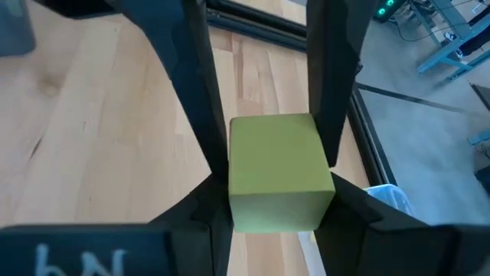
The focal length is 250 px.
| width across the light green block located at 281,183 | 3 centimeters |
